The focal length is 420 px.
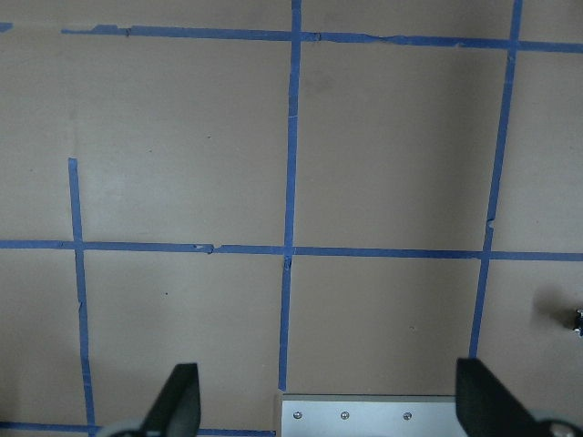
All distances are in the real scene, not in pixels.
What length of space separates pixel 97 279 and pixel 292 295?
235mm

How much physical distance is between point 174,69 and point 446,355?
473 mm

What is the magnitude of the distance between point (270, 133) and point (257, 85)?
0.176ft

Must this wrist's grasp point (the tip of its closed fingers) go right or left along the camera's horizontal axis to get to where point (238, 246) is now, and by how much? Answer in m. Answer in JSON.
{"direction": "left", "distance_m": 0.077}

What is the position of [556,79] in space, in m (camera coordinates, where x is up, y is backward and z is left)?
(0.155, -0.470, -0.293)

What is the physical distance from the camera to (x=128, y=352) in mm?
528

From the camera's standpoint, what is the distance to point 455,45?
461 millimetres

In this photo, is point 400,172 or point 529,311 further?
point 529,311

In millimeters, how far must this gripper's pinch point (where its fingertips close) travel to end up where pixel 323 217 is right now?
343

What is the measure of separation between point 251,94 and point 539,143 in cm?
33.3

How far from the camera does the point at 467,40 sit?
1.510ft

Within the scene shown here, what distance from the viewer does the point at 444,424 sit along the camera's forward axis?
21.49 inches

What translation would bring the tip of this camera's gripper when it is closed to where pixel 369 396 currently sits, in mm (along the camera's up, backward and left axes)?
(-172, -387, -86)

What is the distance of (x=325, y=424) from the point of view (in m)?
0.543

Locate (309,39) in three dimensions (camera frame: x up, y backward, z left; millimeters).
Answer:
(193, -457, -17)

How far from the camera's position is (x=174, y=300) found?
1.689ft

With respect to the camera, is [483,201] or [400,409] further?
[400,409]

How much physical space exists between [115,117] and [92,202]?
0.331ft

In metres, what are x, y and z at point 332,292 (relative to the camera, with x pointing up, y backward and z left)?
(-0.091, -0.517, -0.047)

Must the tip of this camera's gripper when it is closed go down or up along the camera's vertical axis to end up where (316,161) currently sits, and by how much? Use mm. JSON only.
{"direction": "up", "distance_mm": 123}

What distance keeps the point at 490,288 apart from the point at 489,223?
82mm

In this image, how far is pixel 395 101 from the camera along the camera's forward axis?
472mm

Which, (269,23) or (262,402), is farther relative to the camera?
(262,402)

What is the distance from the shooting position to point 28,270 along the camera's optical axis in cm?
50.3

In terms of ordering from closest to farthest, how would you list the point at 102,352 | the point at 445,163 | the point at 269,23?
the point at 269,23 → the point at 445,163 → the point at 102,352

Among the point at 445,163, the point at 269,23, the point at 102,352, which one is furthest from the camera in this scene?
the point at 102,352

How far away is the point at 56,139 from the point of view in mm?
473
